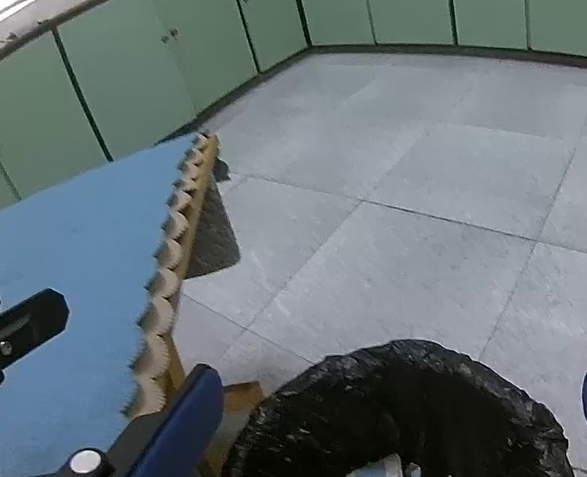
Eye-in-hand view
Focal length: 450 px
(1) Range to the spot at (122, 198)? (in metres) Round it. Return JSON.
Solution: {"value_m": 0.50}
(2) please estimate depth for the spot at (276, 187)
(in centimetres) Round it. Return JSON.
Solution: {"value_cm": 144}
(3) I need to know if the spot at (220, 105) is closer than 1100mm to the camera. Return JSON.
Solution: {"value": false}
